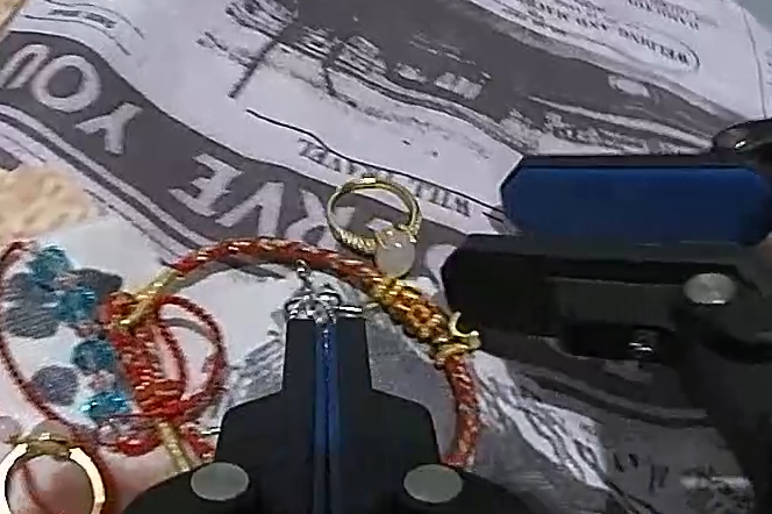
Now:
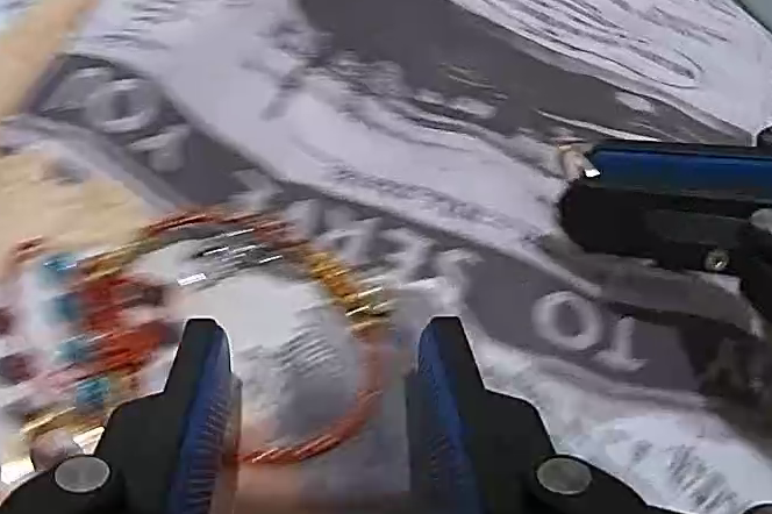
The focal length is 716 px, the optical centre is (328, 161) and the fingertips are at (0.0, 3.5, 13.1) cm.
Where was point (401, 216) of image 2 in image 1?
[380, 201]
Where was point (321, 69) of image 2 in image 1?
[289, 46]
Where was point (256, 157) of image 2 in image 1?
[218, 137]
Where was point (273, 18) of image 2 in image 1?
out of view
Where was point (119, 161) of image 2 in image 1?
[63, 143]
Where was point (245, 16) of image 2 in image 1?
out of view
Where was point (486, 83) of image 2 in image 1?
[470, 61]
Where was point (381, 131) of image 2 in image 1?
[357, 110]
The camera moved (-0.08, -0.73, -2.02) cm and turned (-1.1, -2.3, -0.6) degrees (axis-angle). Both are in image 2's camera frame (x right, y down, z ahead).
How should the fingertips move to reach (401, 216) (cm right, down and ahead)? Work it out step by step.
Same point in image 1: (380, 201)
Lens distortion: small
Corrected for the turn = (380, 201) rotated by (1.1, 2.3, 0.6) degrees = (409, 188)
Disparity in y = 188 - 216 = -28 px
Pixels from centre = 188 - 161 = 27 px
Depth = (focal length * move down - pixels from centre * move ahead) / disparity = (716 * (-0.73) - 27 * (-2.02)) / (-28) = (-522.68 - (-54.54)) / (-28) = -468.14 / (-28) = 16.7 cm
Right of the camera = (x - centre x) * depth / focal length = (401 - 328) * 16.7 / 716 = 1.7 cm
Down from the camera = (y - centre y) * depth / focal length = (216 - 161) * 16.7 / 716 = 1.3 cm
Offset = (right, down, depth) - fingertips = (1.7, 1.3, 16.7) - (0.0, 3.5, 13.1) = (1.7, -2.2, 3.6) cm
Would the fingertips close on that exact spot? no
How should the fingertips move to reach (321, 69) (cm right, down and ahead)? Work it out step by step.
Same point in image 1: (289, 46)
Lens distortion: small
Corrected for the turn = (289, 46) rotated by (1.1, 2.3, 0.6) degrees = (319, 32)
Disparity in y = 32 - 69 = -37 px
Pixels from centre = 32 - 161 = -129 px
Depth = (focal length * move down - pixels from centre * move ahead) / disparity = (716 * (-0.73) - (-129) * (-2.02)) / (-37) = (-522.68 - 260.58) / (-37) = -783.26 / (-37) = 21.2 cm
Right of the camera = (x - centre x) * depth / focal length = (321 - 328) * 21.2 / 716 = -0.2 cm
Down from the camera = (y - centre y) * depth / focal length = (69 - 161) * 21.2 / 716 = -2.7 cm
Offset = (right, down, depth) - fingertips = (-0.2, -2.7, 21.2) - (0.0, 3.5, 13.1) = (-0.2, -6.2, 8.1) cm
Would the fingertips close on that exact spot? no
